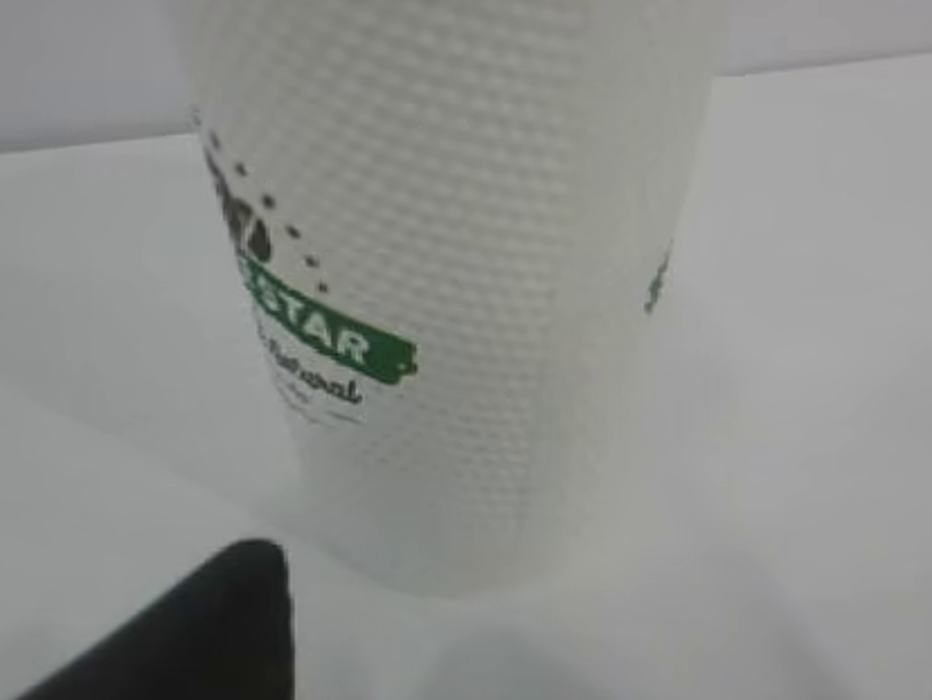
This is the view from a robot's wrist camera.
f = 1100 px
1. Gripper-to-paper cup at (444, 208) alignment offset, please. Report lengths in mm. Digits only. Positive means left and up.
22, 38
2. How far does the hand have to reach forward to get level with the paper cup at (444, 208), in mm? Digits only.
32
